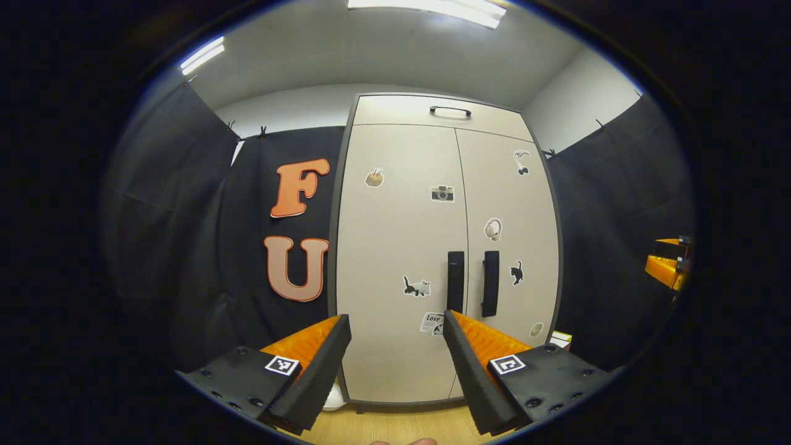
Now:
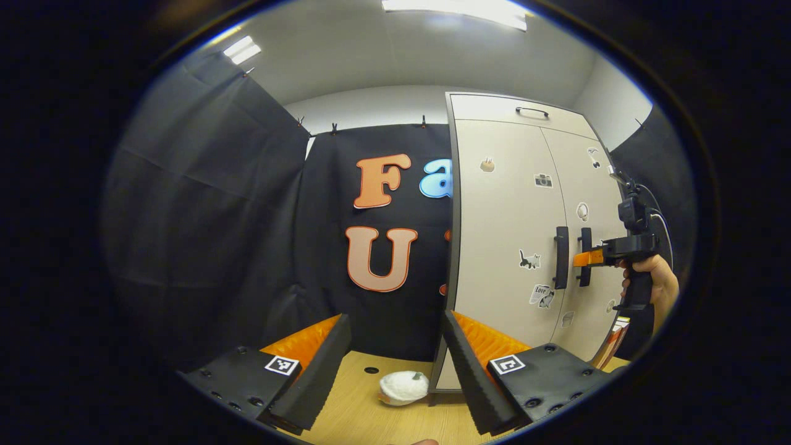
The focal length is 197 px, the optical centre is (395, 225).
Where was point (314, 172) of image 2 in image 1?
[239, 179]
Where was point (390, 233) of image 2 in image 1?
[304, 244]
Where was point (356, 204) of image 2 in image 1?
[272, 213]
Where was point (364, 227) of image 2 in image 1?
[280, 237]
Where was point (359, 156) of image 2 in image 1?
[281, 161]
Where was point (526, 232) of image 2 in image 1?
[412, 255]
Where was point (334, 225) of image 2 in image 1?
[254, 234]
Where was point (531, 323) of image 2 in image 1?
[427, 351]
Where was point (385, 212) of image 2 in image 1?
[300, 221]
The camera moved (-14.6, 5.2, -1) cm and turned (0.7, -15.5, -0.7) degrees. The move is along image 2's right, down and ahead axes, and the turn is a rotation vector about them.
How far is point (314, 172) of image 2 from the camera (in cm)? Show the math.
Match in image 1: (239, 179)
Lens distortion: too large to triangulate
Estimated depth ≈ 97.7 cm
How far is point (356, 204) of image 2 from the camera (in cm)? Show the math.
Match in image 1: (272, 213)
Lens distortion: too large to triangulate
Estimated depth ≈ 93.6 cm
